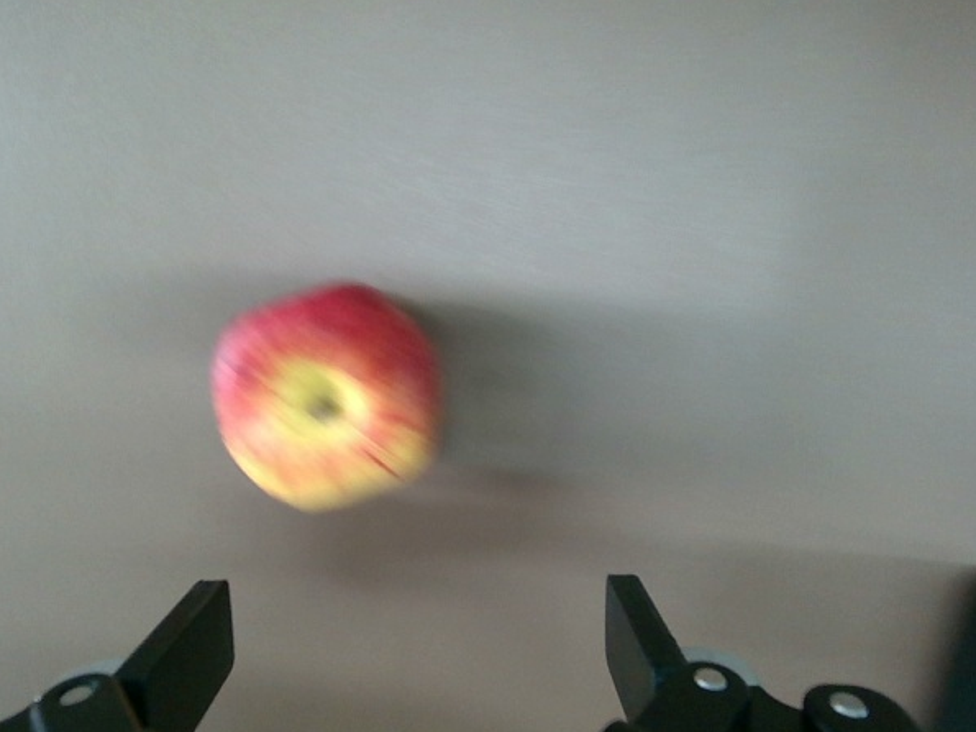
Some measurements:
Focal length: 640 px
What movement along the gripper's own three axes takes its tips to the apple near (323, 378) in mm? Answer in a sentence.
Along the gripper's own axes, the apple near (323, 378) is offset from the fingertips by 29mm to the left, 53mm up and 20mm forward.
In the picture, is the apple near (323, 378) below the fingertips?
No.
